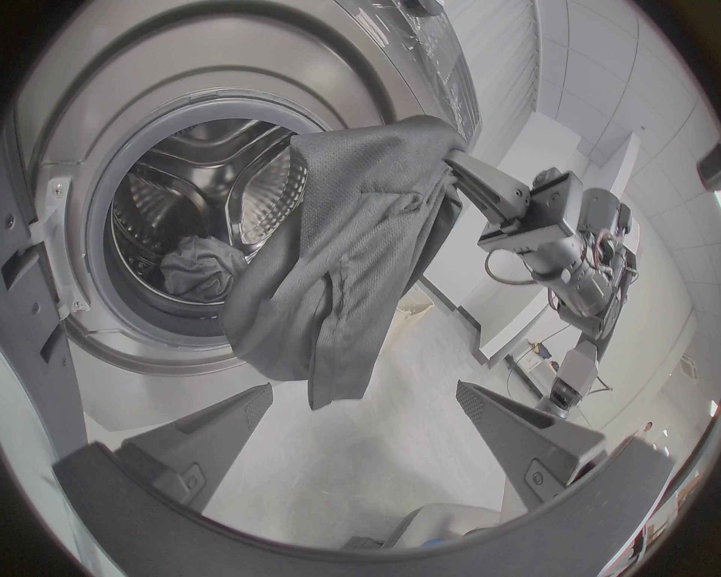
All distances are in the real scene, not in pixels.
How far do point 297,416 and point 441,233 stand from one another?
61.8 cm

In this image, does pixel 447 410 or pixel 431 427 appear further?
pixel 447 410

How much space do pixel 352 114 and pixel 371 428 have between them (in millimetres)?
812

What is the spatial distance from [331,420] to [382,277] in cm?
62.1

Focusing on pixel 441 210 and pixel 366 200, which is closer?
pixel 366 200

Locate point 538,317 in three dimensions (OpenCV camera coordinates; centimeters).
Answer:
(157.9, 27.0, 133.8)

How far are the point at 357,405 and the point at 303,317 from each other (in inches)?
25.84

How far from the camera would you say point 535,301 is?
1339mm

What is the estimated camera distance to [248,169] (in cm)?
35.0

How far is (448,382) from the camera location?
109.2 centimetres

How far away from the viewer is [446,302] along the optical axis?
2.462 meters

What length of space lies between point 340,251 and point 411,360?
108.6 centimetres

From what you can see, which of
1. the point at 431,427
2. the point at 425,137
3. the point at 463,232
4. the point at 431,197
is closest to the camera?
the point at 425,137

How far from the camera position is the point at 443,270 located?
2.441 metres

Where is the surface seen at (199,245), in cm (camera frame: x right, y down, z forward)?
(-27.7, -7.1, 27.6)

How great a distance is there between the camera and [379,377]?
82.7 centimetres

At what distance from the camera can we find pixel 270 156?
0.367 metres

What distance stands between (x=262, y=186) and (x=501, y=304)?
2.674 metres

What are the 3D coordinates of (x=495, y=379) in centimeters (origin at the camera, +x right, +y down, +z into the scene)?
(130.7, 89.3, 154.1)

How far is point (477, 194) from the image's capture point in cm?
13.7

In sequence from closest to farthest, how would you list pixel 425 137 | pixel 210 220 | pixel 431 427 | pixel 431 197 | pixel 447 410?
pixel 425 137 → pixel 431 197 → pixel 210 220 → pixel 431 427 → pixel 447 410

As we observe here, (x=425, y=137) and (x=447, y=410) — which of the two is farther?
(x=447, y=410)

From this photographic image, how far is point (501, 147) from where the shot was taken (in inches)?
61.20
